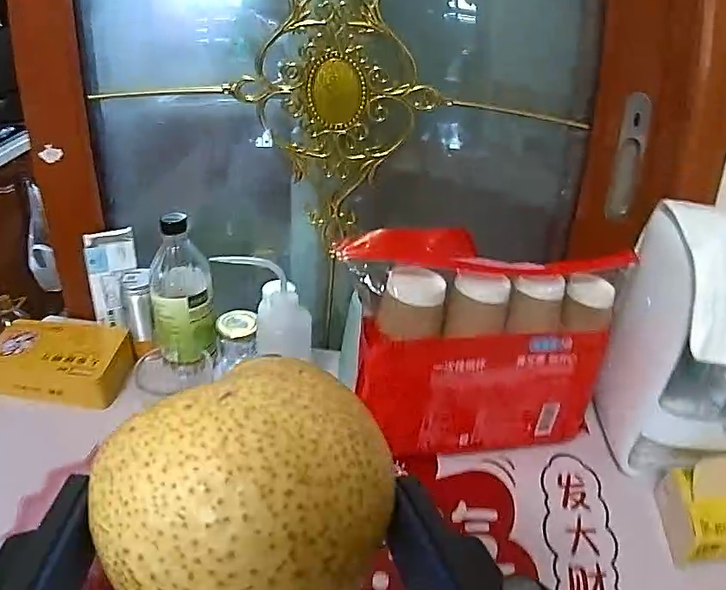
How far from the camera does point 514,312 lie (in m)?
0.492

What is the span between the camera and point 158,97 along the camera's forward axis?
0.566 meters

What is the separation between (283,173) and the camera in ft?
2.022

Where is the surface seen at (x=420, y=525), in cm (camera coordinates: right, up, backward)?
(1.3, -4.5, -9.8)

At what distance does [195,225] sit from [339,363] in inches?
9.98

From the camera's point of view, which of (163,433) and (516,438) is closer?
(163,433)

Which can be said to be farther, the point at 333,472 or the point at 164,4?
the point at 164,4

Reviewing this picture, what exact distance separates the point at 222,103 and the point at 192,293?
0.741 feet

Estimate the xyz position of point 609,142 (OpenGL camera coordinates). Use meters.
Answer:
(0.295, 0.177, -0.552)

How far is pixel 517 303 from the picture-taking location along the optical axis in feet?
1.612

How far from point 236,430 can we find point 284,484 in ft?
0.044

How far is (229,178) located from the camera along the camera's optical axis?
620 mm

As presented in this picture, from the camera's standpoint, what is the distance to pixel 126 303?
0.592 meters

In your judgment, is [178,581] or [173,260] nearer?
[178,581]

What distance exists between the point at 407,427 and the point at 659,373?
26.9 cm

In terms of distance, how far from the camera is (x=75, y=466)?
1.335 ft

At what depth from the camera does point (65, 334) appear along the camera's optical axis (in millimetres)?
584
